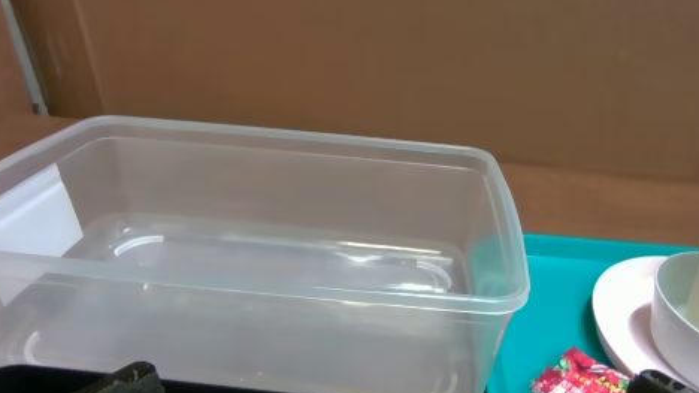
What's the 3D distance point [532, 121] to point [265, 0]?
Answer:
A straight line from point [532, 121] to point [265, 0] would be 13.5 in long.
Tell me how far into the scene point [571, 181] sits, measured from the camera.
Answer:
The image puts point [571, 181] at a depth of 22.0 in.
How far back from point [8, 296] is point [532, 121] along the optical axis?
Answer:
The depth offset of point [532, 121] relative to point [8, 296] is 11.7 in.
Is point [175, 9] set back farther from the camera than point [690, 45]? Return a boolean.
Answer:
True
